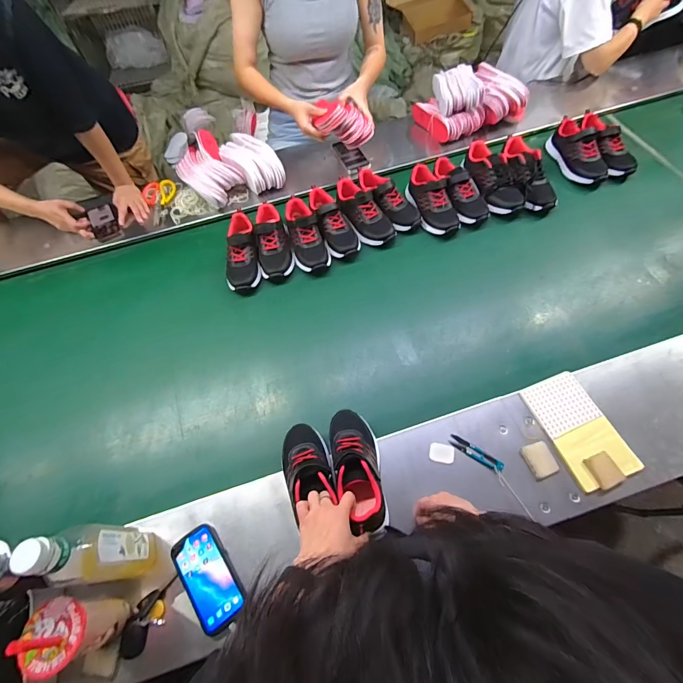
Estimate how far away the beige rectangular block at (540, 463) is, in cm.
68.4
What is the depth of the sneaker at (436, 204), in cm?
99.9
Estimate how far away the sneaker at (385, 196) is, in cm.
100.0
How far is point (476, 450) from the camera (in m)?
0.689
